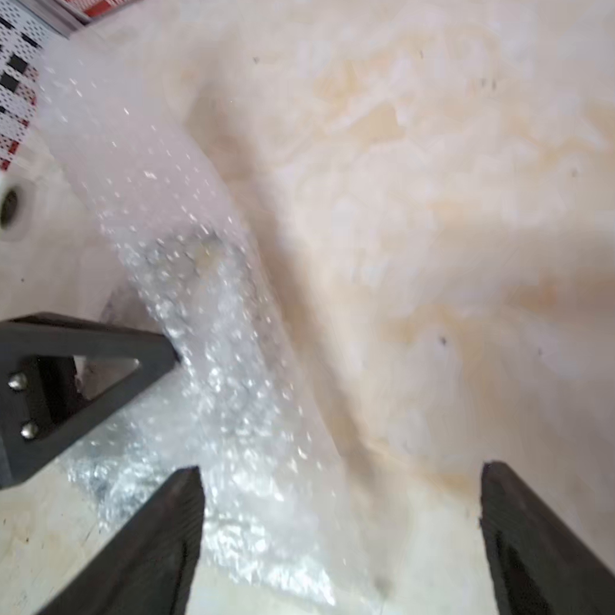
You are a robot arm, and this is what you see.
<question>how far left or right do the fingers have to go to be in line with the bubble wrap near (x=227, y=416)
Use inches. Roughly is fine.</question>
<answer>2 left</answer>
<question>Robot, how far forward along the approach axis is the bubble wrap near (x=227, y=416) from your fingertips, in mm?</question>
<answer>75</answer>
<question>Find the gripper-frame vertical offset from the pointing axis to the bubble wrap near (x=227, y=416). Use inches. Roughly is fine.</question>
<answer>2 down</answer>
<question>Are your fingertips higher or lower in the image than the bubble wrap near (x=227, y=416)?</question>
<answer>lower</answer>
